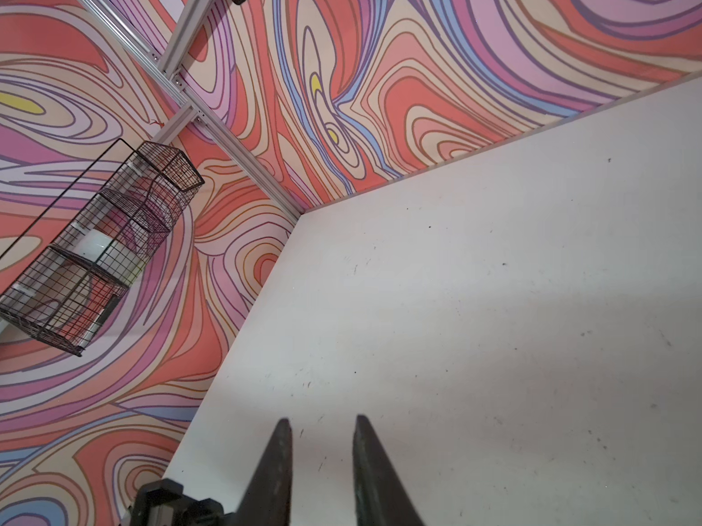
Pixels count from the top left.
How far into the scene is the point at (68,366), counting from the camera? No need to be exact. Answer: approx. 51 centimeters
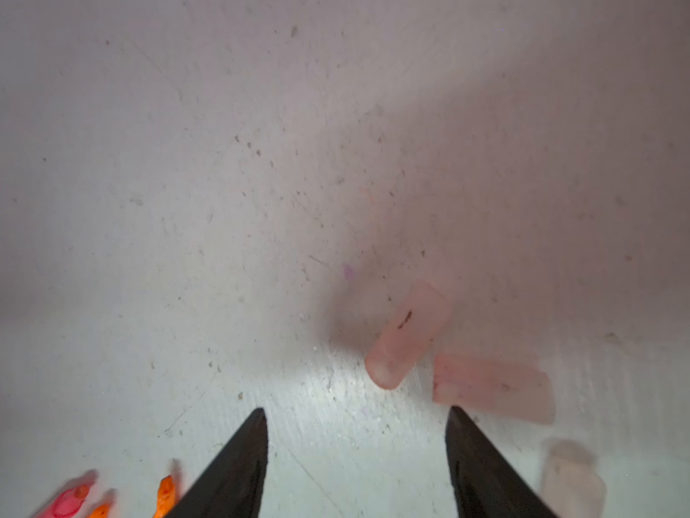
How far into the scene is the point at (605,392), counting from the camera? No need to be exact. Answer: approx. 9 centimeters
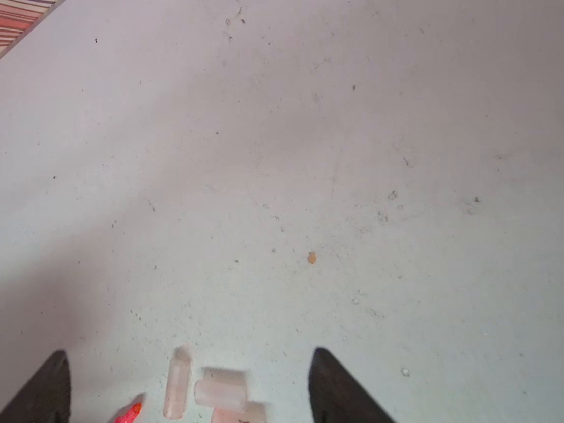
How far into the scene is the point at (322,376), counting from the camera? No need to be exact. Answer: approx. 9 centimeters
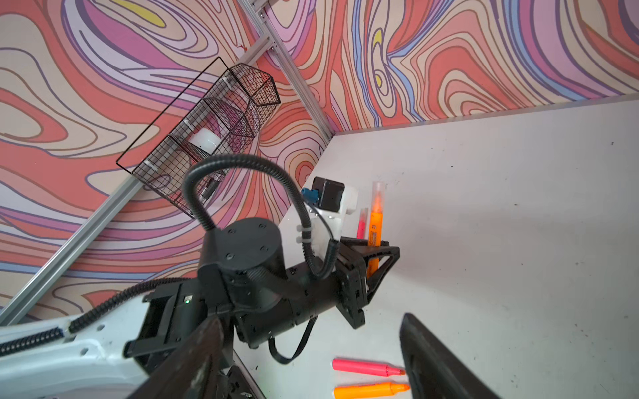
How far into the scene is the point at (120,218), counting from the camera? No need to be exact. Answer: approx. 52 centimeters
